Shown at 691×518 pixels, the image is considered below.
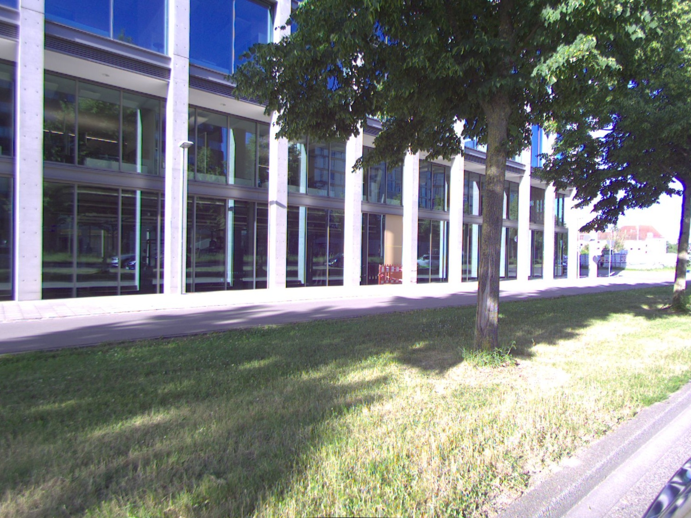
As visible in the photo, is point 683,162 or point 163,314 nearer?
point 163,314

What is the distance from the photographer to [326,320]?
379 inches

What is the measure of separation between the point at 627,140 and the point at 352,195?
399 inches

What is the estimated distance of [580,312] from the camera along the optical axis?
1136 cm

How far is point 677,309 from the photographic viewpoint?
12061mm

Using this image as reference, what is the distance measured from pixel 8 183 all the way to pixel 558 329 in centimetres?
1489

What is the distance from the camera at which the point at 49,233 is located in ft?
43.1

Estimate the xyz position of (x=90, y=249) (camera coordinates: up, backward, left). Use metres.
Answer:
(0.29, -13.82, 8.14)

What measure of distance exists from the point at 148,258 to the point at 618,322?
601 inches

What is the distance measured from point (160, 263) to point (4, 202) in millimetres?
4645

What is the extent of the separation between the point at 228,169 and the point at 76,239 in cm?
571

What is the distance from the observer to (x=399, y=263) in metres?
22.6

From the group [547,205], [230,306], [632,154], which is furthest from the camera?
[547,205]

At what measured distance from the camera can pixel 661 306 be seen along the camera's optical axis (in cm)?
1301

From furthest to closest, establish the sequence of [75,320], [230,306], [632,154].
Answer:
[632,154], [230,306], [75,320]

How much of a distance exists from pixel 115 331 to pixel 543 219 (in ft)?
106

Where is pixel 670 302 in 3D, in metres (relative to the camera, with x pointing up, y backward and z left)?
(-1.37, -14.02, -10.72)

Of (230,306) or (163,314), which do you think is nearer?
(163,314)

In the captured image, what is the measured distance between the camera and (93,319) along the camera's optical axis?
8.80m

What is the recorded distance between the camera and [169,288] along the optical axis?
13.5m

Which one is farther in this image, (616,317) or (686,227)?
(686,227)

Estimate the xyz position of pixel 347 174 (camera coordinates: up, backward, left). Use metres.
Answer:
(3.52, -18.47, -0.08)

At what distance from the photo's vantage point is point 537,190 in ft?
107
